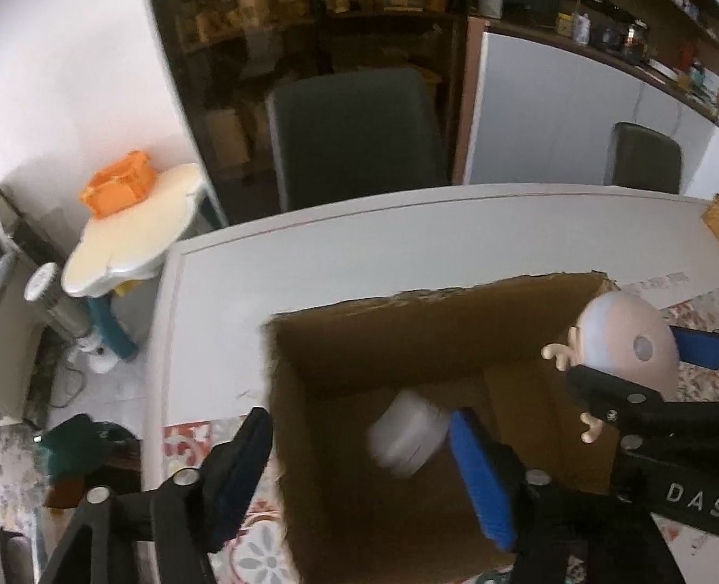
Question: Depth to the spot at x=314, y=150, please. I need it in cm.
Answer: The camera is 68.3 centimetres from the spot at x=314, y=150.

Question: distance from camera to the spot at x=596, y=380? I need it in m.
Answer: It's roughly 0.108 metres from the lens.

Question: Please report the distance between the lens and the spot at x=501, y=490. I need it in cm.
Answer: 6.5 centimetres, roughly.

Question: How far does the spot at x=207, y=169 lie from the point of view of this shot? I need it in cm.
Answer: I'd say 93.6 centimetres.

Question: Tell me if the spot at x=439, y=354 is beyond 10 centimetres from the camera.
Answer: Yes

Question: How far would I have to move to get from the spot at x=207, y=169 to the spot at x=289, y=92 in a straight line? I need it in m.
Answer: It comes to 0.474 metres.

